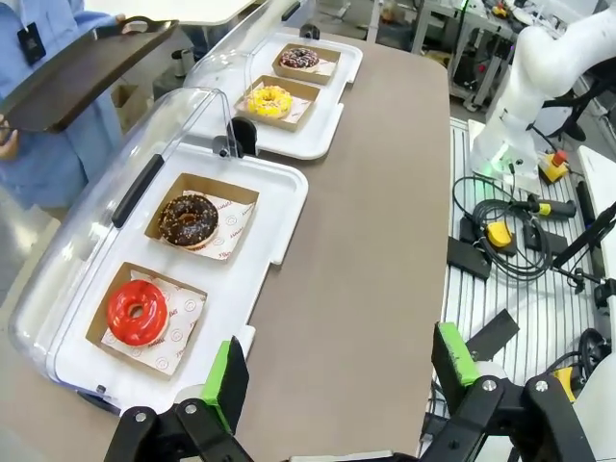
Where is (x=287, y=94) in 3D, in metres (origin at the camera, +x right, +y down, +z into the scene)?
(-0.041, -0.290, 0.678)

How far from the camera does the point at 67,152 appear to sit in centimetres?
63.7

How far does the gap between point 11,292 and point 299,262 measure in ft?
5.33

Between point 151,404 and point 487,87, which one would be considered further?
point 487,87

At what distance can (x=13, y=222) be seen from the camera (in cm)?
144.5

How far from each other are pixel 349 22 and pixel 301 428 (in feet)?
10.98

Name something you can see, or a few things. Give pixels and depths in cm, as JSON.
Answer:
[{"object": "red donut", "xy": [137, 313], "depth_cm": 43.7}]

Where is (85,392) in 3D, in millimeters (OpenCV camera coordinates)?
(-248, 174, 307)

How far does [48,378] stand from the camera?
244mm

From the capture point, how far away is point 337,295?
0.50m

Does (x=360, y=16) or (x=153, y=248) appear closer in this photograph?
(x=153, y=248)

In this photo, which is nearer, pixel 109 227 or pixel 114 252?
pixel 109 227

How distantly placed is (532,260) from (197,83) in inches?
31.94

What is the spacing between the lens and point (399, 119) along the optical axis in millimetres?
720

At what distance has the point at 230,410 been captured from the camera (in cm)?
11.8

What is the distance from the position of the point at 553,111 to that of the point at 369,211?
1.94 meters

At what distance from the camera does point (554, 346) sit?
1.998 ft

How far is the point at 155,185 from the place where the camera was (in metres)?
0.57
